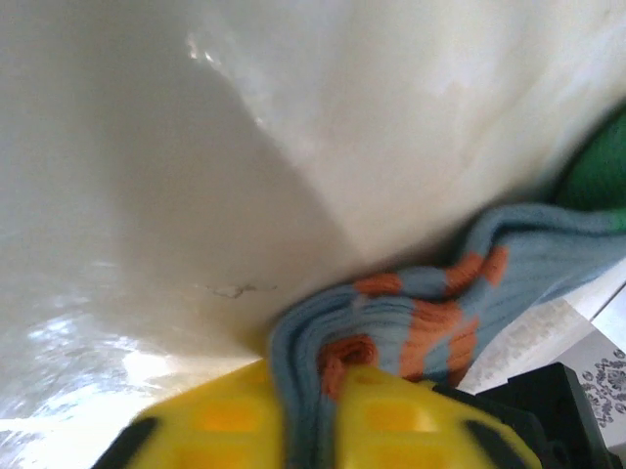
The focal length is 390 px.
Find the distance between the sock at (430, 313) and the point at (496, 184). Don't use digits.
Thirty-three millimetres.
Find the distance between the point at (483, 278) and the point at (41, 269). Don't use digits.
Ninety-two millimetres.
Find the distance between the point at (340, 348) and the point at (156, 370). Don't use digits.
Thirty-nine millimetres.
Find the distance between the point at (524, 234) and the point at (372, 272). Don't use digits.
Forty-four millimetres.
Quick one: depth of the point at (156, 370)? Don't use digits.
Seventy millimetres.
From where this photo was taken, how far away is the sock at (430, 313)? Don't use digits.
Ninety-three millimetres.
